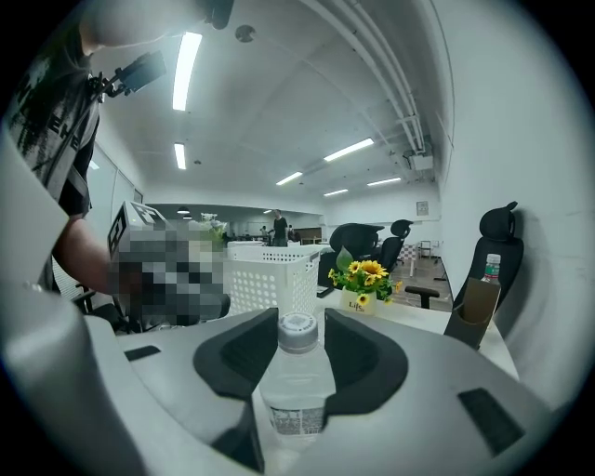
Looking at this photo, what's the depth of the spot at <379, 173>? 4.82 meters
What is the true 3D distance from the spot at <274, 164> to the spot at <243, 153>? 1.22 meters
In terms of distance to the camera, which is greater: the spot at <243, 153> or the spot at <189, 131>? the spot at <243, 153>
How far from the camera would you say the spot at <277, 183> is? 4.86 meters
How far off is the spot at <280, 252> from whoever took this picture? 0.52 meters
Estimate depth: the spot at <355, 130>. 2.97 meters
how far the spot at <280, 252> from the spot at <277, 183> 4.86 meters
How far back from the lens is the spot at <274, 164>? 4.75 meters
